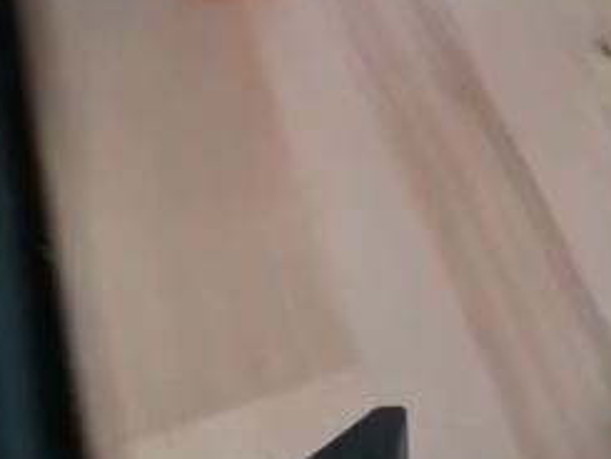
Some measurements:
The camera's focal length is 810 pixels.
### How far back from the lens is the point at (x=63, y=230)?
Roughly 18.8 cm

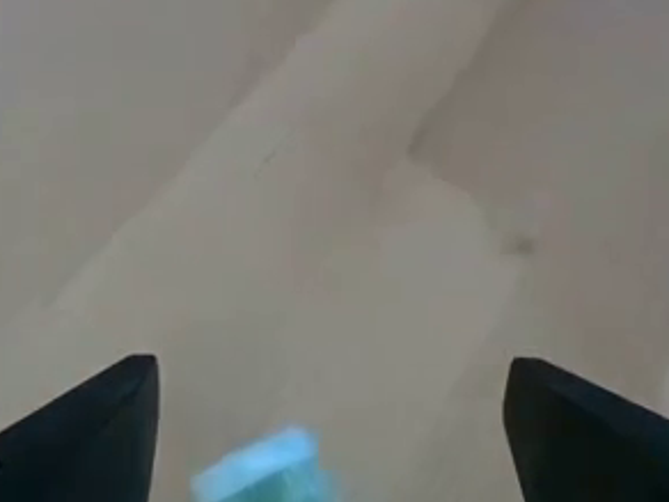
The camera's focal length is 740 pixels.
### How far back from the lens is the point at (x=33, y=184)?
Roughly 19.0 cm

